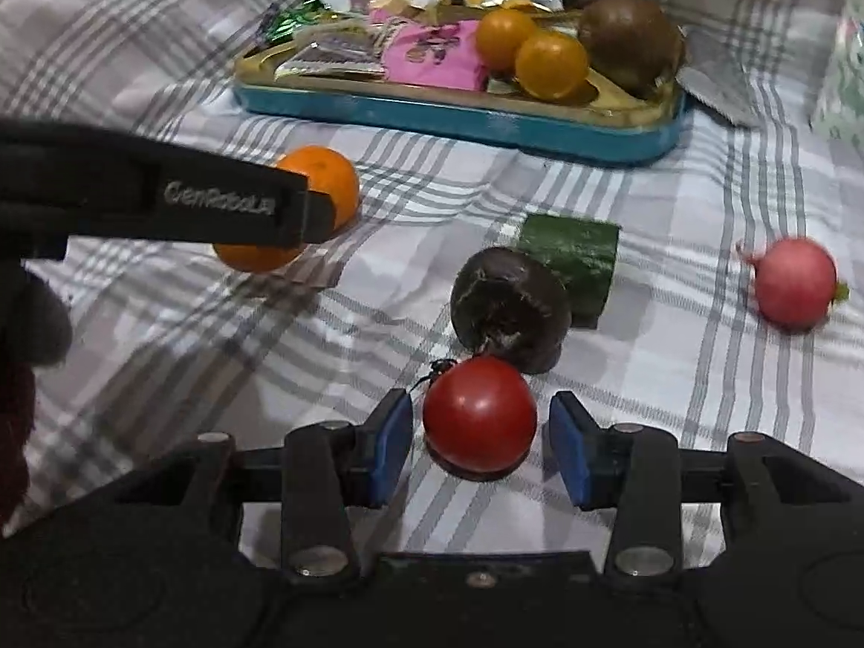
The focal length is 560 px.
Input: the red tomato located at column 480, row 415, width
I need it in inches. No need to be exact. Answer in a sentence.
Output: Width-wise, the red tomato located at column 480, row 415 comes in at 1 inch.
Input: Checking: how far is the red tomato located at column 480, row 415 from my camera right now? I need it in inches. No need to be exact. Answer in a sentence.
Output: The distance from the camera to the red tomato located at column 480, row 415 is 5 inches.
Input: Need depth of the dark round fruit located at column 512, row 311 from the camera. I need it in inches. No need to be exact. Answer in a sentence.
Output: The camera is separated from the dark round fruit located at column 512, row 311 by 7 inches.
